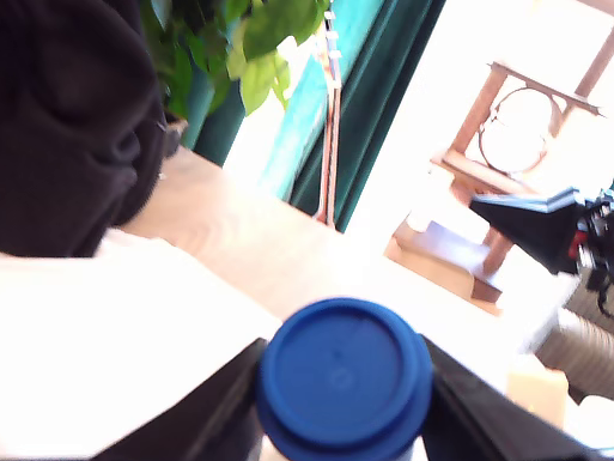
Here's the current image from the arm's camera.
1. what is distance of the capsule seen at (344, 388) to the camera
No need to be exact. Write numbers in words.
ten centimetres
2. what is distance of the spot at (308, 356) to the camera
No need to be exact. Write numbers in words.
eleven centimetres
3. what is distance of the spot at (606, 238) to the camera
No need to be exact. Write numbers in words.
thirty-nine centimetres
4. what is distance of the spot at (30, 20) to the camera
No need to be exact. Write numbers in words.
thirty-one centimetres
5. what is distance of the spot at (66, 140) to the camera
No need to be exact. Write numbers in words.
thirty-four centimetres
